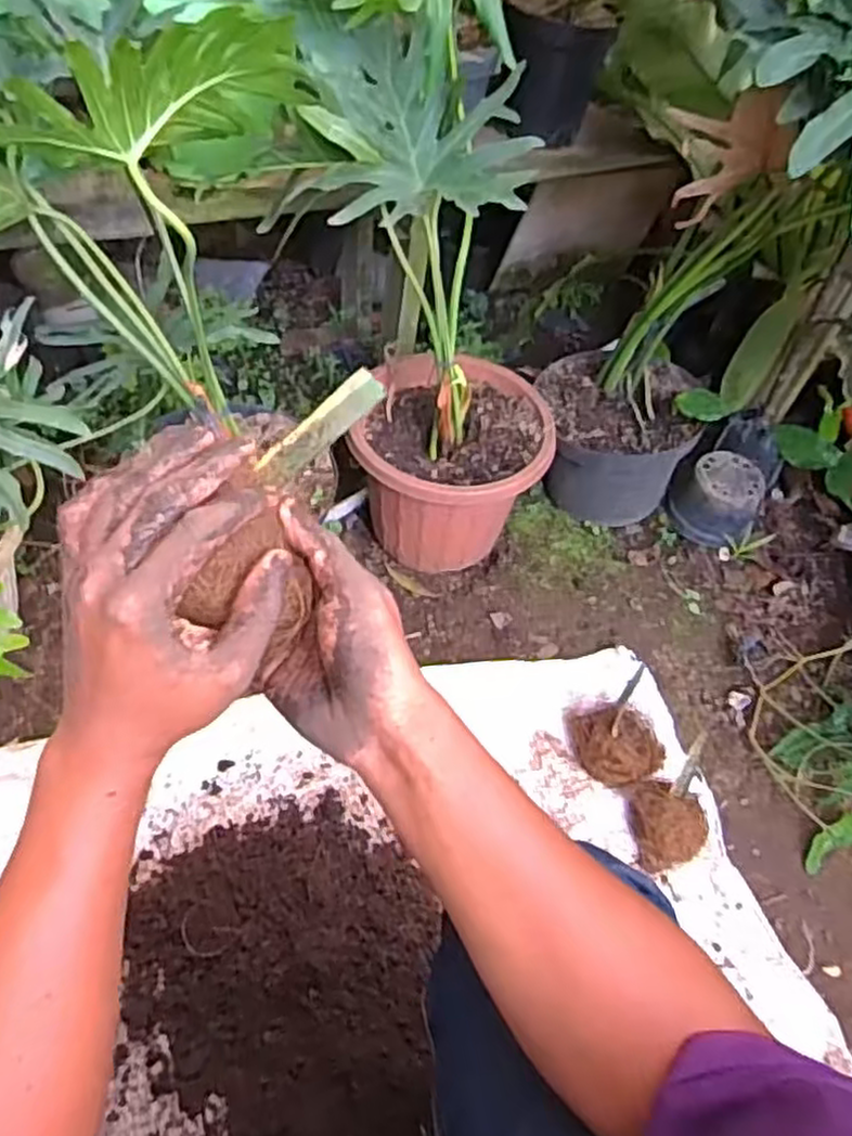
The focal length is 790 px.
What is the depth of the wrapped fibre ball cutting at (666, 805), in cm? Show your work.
Endpoints: (704, 734), (652, 874)
True span ≈ 17.5 cm
Apparent span = √((704 - 652)² + (874 - 734)²) = 149 px
Depth = focal length × true span / apparent span = 790 × 17.5 / 149 = 92.8 cm
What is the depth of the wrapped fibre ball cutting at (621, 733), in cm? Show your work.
Endpoints: (642, 663), (607, 787)
True span ≈ 16.0 cm
Apparent span = √((642 - 607)² + (787 - 663)²) = 129 px
Depth = focal length × true span / apparent span = 790 × 16.0 / 129 = 98.0 cm
